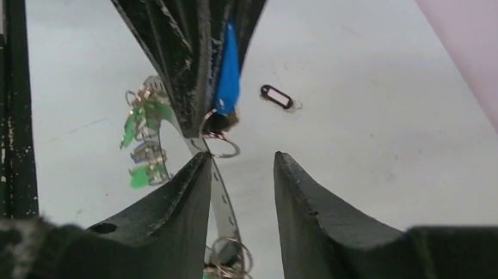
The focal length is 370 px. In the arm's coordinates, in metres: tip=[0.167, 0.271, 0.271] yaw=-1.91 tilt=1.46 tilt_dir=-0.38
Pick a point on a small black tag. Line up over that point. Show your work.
Small black tag: pixel (279, 97)
Where the gripper would land: (155, 272)
Error right in the picture ≈ 0.136 m
Error up in the picture ≈ 0.230 m
Picture right, in the arm's axes = (cos(yaw), sin(yaw)) = (cos(-1.91), sin(-1.91)) = (-0.333, -0.943)
Picture up, in the arm's axes = (-sin(yaw), cos(yaw)) = (0.943, -0.333)
Move = error right · picture right + error up · picture up = 0.136 · (-0.333, -0.943) + 0.230 · (0.943, -0.333) = (0.172, -0.205) m
New position = tip + move = (0.167, 0.271) + (0.172, -0.205) = (0.339, 0.066) m
Distance to move = √(0.172² + (-0.205)²) = 0.268 m
Lined up already (within 0.02 m)? 0.268 ≥ 0.02, so no
